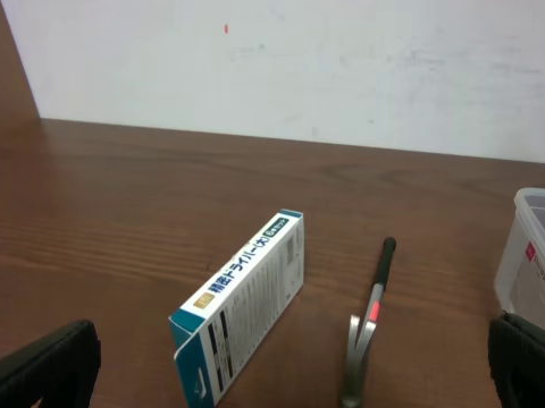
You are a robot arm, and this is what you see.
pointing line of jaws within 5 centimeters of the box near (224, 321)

No

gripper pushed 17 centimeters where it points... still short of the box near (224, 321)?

No

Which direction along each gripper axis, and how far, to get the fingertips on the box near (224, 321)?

4.9 centimeters left, 9.2 centimeters down and 10.1 centimeters forward

